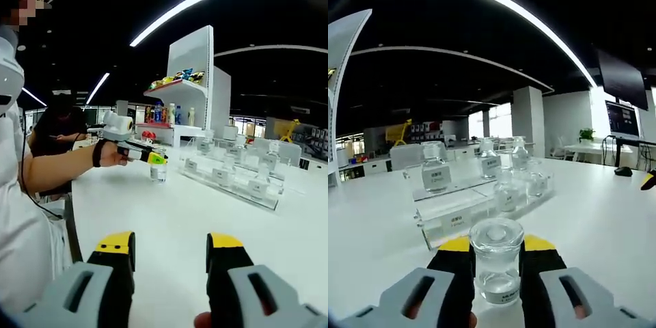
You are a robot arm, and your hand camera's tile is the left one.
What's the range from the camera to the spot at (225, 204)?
0.294 m

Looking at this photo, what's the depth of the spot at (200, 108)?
1.213 m

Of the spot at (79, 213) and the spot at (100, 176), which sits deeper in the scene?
The spot at (100, 176)

